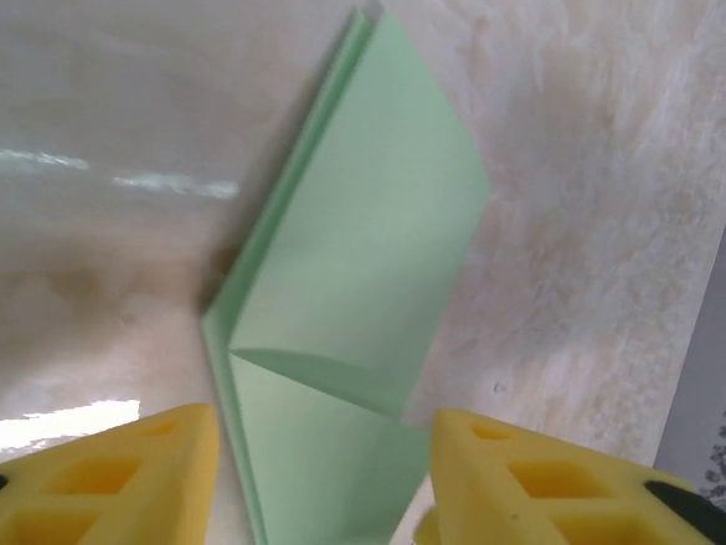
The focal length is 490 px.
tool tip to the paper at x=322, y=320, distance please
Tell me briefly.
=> The paper at x=322, y=320 sits 5.9 cm from the gripper's fingertips.
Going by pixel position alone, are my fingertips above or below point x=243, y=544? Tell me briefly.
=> The fingertips appear above point x=243, y=544 in the frame.
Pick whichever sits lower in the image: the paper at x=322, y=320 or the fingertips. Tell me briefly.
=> The fingertips are lower in the image.
